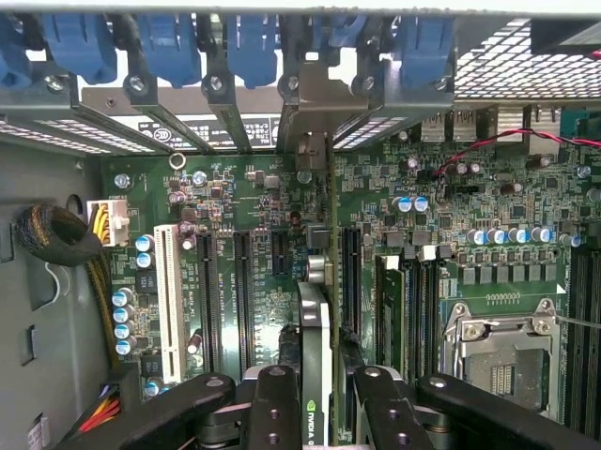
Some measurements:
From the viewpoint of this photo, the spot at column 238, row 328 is 21.3 cm away.
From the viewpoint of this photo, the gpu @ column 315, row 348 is 14.4 cm away.
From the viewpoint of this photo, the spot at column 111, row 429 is 7.8 cm away.
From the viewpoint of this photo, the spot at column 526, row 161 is 21.9 cm away.
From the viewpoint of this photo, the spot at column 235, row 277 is 21.1 cm away.
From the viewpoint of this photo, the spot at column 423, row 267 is 20.9 cm away.
